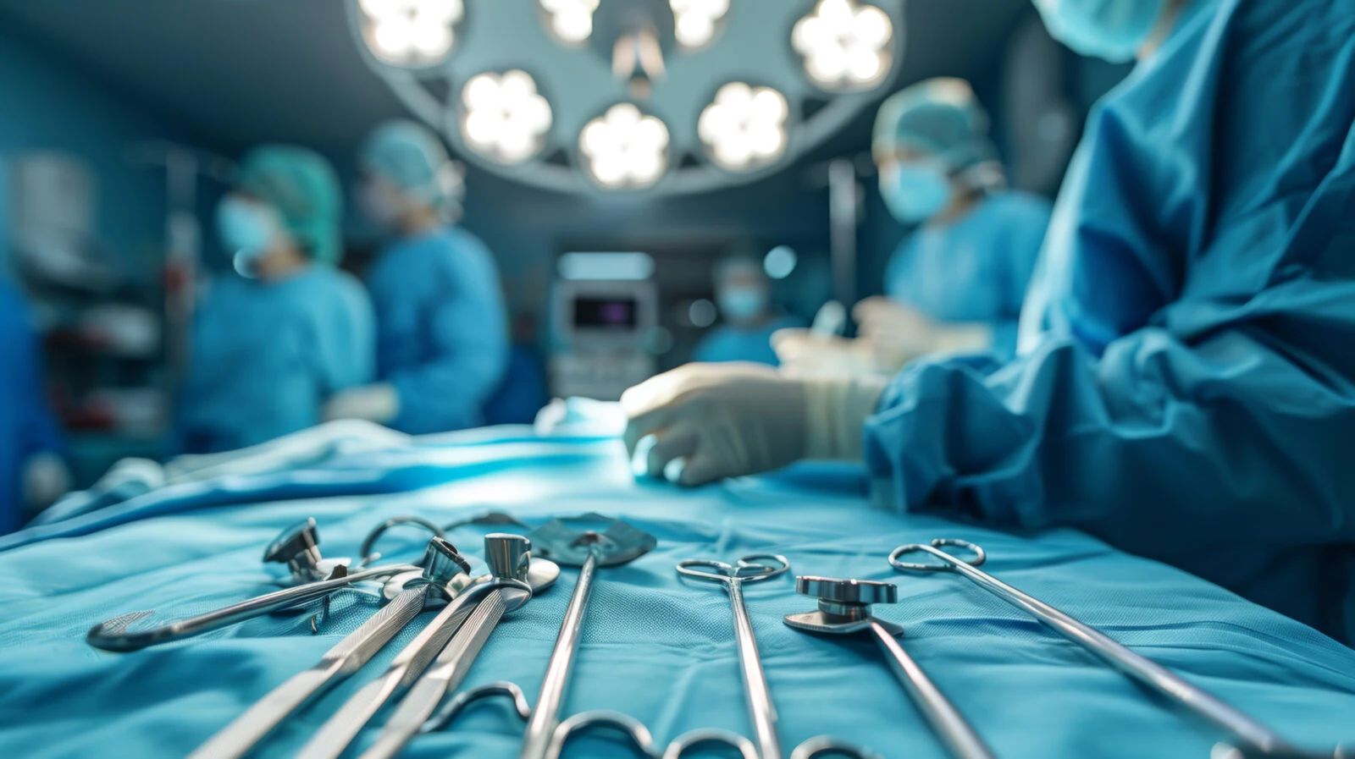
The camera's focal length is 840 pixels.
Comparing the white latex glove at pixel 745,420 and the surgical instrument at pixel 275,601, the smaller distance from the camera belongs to the surgical instrument.
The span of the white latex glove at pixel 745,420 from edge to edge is 8 centimetres.
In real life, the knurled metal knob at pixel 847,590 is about 4 centimetres long.
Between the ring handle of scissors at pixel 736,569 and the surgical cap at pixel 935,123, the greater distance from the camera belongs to the surgical cap.
